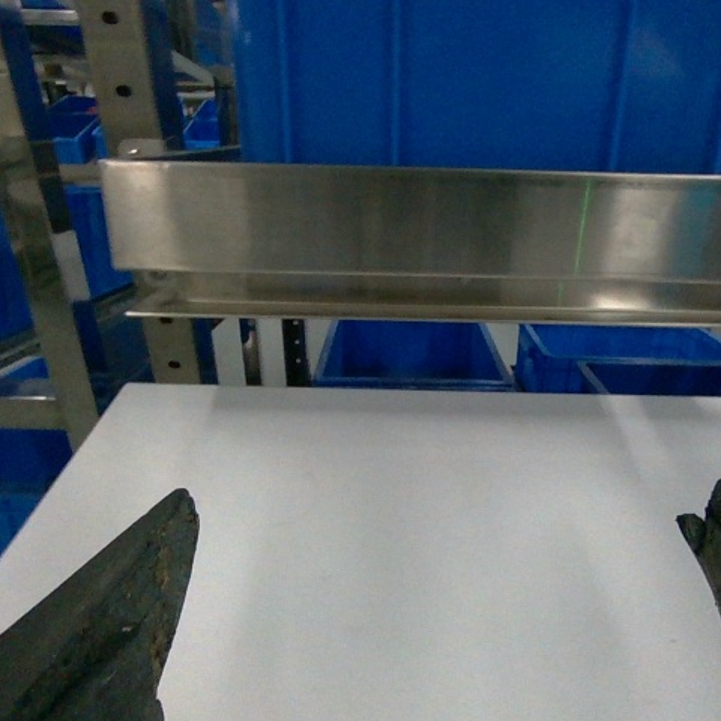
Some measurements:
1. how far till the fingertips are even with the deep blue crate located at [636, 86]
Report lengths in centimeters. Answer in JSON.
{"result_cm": 33}
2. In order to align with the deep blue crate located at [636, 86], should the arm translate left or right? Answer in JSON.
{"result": "right"}
